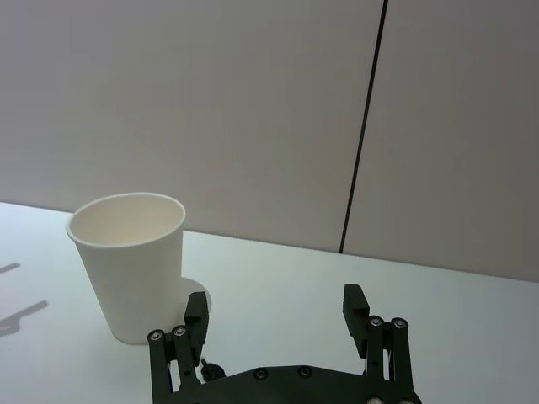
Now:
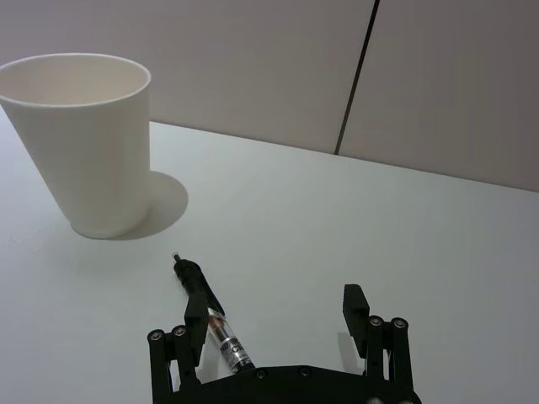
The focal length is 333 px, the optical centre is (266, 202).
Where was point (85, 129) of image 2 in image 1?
[136, 260]
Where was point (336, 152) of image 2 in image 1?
[340, 251]
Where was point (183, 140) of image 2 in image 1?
[205, 246]
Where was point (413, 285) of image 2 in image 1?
[419, 382]
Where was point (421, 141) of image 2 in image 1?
[415, 240]
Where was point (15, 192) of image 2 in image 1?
[64, 301]
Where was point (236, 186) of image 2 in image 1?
[253, 288]
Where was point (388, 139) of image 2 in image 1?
[385, 239]
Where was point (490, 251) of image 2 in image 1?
[490, 344]
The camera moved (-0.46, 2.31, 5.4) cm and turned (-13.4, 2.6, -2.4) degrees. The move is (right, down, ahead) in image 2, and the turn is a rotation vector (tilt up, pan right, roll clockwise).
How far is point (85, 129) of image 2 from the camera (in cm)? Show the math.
Match in image 1: (136, 260)
Lens distortion: small
With the camera's turn undone = (136, 260) rotated by (13.4, -2.6, 2.4) degrees = (119, 176)
Disparity in y = 176 - 129 = 47 px
Pixels from centre = 176 - 202 = -26 px
Depth = (focal length * move down - pixels from centre * move ahead) / disparity = (333 * 2.31 - (-26) * 5.4) / 47 = (769.23 - (-140.4)) / 47 = 909.63 / 47 = 19.4 cm
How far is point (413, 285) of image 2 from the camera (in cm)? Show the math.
Match in image 1: (419, 382)
Lens distortion: small
With the camera's turn undone = (419, 382) rotated by (13.4, -2.6, 2.4) degrees = (383, 294)
Disparity in x = 383 - 413 = -30 px
Pixels from centre = 383 - 266 = 117 px
Depth = (focal length * move right - pixels from centre * move ahead) / disparity = (333 * (-0.46) - 117 * 5.4) / (-30) = (-153.18 - 631.8) / (-30) = -784.98 / (-30) = 26.2 cm
